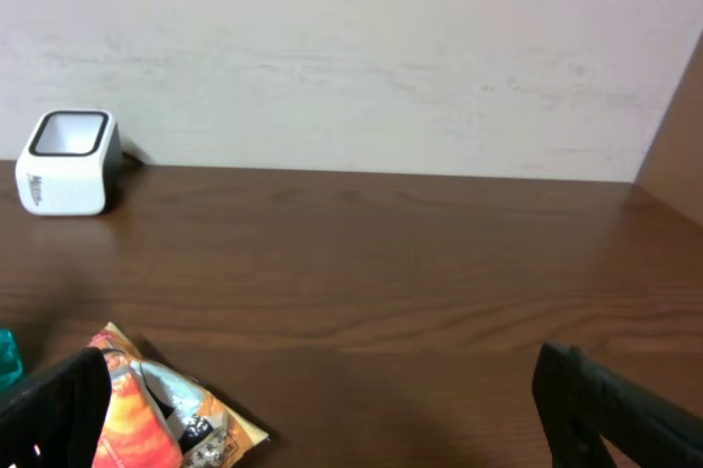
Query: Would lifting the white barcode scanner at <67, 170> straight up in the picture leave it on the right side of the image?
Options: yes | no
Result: no
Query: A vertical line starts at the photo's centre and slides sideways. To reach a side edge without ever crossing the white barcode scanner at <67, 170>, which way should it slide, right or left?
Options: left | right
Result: right
